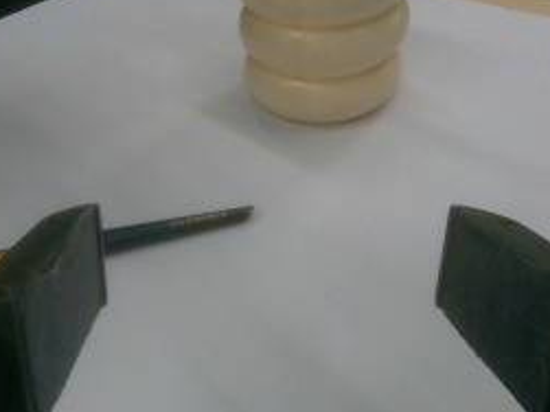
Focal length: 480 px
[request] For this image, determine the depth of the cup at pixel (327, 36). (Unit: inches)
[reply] The range from the camera to the cup at pixel (327, 36) is 10.3 inches.
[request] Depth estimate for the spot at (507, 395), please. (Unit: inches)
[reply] The spot at (507, 395) appears at a camera distance of 7.4 inches.
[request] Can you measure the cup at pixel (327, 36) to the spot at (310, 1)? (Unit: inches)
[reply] A straight line from the cup at pixel (327, 36) to the spot at (310, 1) would be 0.9 inches long.
